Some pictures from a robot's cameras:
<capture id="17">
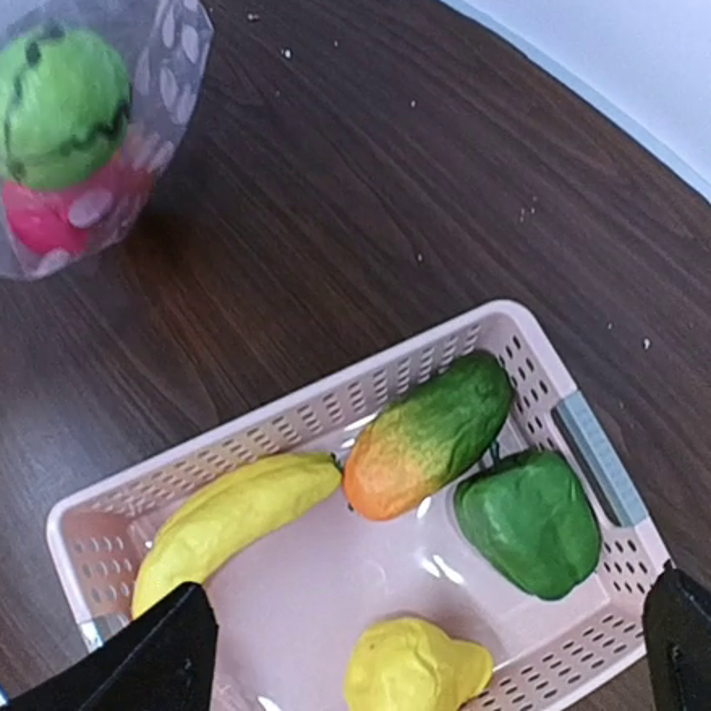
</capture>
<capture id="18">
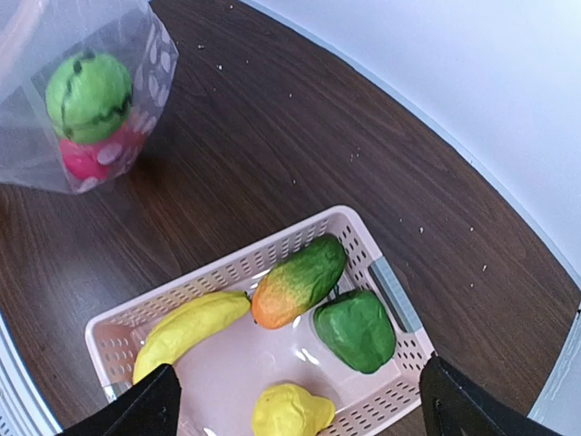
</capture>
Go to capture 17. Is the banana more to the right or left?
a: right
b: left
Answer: b
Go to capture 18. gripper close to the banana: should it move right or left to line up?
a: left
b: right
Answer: a
